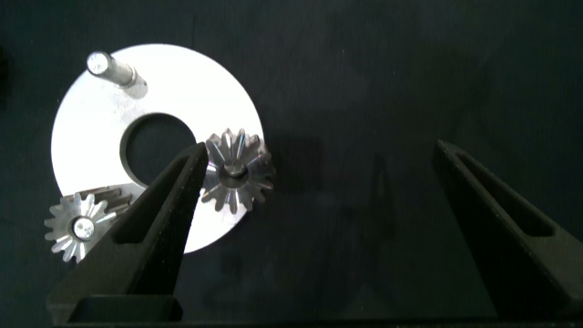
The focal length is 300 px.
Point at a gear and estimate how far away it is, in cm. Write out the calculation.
Position in the image: (240, 169)
Edge pixels: (236, 212), (242, 129)
Span in the image = sqrt((242 - 236)**2 + (212 - 129)**2) = 83 px
True span ~ 4.6 cm
Distance from the camera = focal length * true span / span in the image = 300 * 4.6 / 83 = 16.6 cm
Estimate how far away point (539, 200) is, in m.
0.210
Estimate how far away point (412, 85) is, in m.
0.202
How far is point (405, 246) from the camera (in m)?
0.208
